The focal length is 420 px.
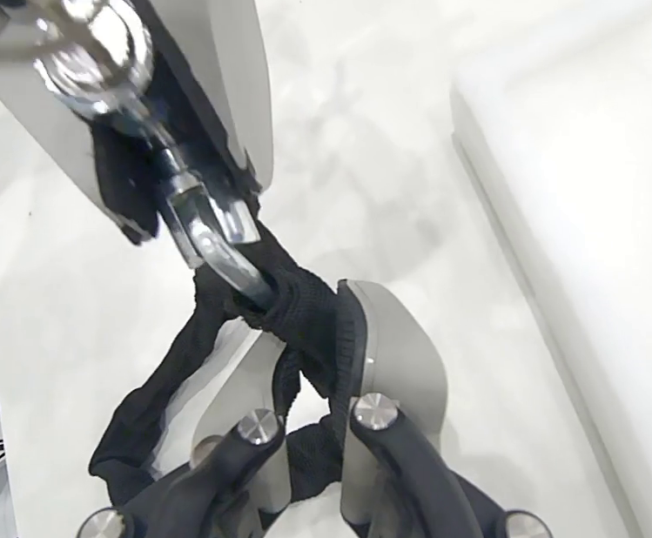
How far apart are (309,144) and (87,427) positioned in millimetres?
235

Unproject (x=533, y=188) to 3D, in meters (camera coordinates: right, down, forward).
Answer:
(0.083, -0.033, 0.171)

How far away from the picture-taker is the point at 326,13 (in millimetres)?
309

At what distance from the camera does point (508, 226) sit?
0.613 feet

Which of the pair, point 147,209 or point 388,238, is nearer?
point 147,209

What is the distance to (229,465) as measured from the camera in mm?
76

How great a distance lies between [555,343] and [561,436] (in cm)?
4.0

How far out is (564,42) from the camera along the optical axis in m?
0.189

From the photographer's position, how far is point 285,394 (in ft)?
0.343

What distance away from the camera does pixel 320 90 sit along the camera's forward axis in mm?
286

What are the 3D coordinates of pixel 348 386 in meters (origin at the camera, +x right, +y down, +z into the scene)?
(0.004, 0.028, 0.098)

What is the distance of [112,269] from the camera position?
0.303 meters

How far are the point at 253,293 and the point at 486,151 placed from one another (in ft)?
0.466

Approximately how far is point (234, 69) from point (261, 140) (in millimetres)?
12

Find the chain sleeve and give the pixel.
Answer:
(302, 305)

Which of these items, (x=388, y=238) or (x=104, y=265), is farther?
(x=104, y=265)

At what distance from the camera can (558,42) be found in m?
0.190

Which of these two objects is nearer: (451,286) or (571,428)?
(571,428)
